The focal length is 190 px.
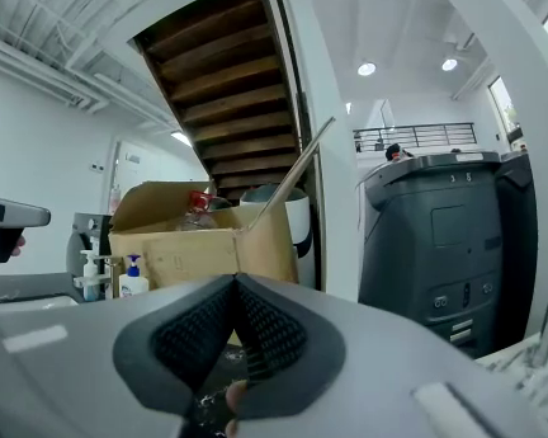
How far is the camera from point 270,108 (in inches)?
67.11

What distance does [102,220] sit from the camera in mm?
833

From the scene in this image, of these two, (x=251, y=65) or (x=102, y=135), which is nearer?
(x=251, y=65)

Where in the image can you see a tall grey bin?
(440, 232)

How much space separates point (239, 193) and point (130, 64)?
6.730ft

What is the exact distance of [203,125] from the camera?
6.216ft

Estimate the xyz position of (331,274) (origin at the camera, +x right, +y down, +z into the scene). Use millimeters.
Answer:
(173, 168, 581)

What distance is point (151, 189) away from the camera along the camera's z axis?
551 mm

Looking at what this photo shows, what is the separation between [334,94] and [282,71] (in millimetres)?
1093

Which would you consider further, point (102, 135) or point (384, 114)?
point (384, 114)

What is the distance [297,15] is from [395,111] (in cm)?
600.5

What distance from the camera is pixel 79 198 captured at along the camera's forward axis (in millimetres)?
1644

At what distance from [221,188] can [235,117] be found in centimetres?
107.6

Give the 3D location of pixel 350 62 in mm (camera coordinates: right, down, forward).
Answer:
(2106, -3750, 3779)

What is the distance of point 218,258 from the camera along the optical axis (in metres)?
0.38

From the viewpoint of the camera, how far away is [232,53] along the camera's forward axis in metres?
1.22

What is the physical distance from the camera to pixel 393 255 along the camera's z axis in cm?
67.5

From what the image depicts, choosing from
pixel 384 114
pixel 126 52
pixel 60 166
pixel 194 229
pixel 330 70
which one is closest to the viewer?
pixel 330 70
